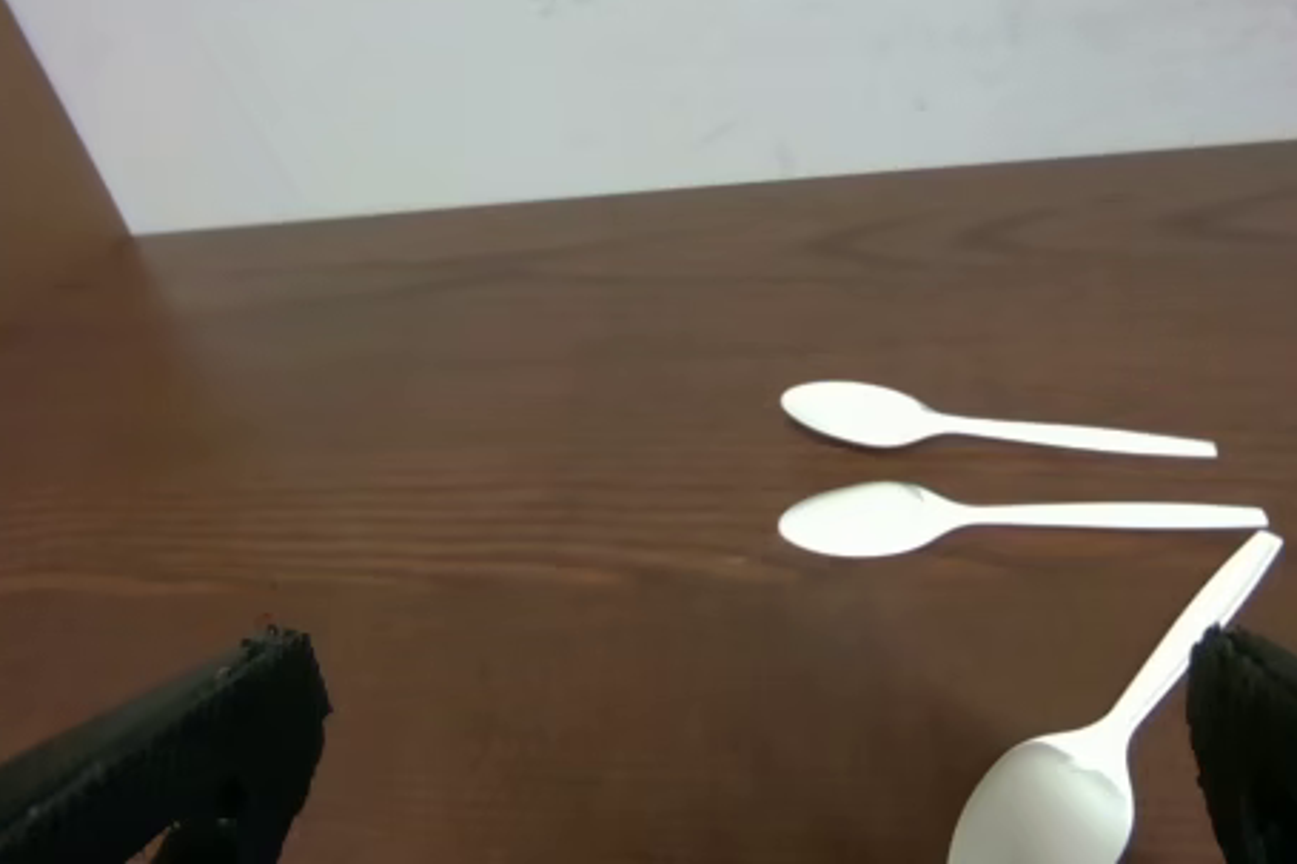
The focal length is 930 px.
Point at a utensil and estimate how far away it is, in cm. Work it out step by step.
Position in the image: (873, 520)
Edges: (779, 520), (1267, 520)
Size in pixels = 1267 − 779 = 488 px
Actual size ≈ 17.0 cm
Distance from the camera = focal length × actual size ÷ size in pixels = 930 × 17.0 ÷ 488 = 32.4 cm
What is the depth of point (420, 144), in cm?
61.2
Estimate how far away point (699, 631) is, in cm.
31.0
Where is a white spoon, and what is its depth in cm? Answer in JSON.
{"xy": [1044, 816], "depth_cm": 24.0}
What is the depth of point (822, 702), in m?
0.281
